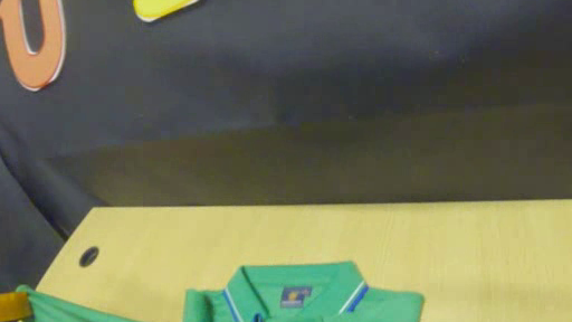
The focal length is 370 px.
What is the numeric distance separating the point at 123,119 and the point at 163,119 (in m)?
0.082

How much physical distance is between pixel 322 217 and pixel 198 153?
20.1 cm

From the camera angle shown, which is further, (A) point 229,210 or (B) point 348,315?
(A) point 229,210

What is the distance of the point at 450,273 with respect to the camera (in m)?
0.340

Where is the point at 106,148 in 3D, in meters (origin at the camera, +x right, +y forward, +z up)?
(-0.303, 0.546, 0.035)

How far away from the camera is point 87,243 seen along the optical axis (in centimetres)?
65.4

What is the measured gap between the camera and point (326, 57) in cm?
32.1

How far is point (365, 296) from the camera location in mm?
349

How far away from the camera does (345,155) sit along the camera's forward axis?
1.347 feet

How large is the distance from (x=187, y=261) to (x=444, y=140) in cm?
40.0

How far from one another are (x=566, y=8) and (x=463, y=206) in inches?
12.40

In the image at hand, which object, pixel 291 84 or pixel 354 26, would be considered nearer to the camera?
pixel 354 26

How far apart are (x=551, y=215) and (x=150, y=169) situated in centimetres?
59.0

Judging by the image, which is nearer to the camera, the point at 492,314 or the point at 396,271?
the point at 492,314

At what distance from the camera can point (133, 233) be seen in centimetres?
62.1

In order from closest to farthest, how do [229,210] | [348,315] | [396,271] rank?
[348,315] < [396,271] < [229,210]

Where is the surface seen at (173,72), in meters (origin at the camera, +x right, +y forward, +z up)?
(-0.137, 0.401, 0.121)

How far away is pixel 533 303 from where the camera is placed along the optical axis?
0.870 feet

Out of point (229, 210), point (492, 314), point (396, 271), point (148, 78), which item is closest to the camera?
point (492, 314)

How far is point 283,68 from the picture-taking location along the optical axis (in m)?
0.346

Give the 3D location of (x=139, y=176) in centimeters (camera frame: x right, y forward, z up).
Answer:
(-25.6, 58.3, -2.0)

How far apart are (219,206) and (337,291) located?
0.295 metres

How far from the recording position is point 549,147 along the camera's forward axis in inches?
11.94
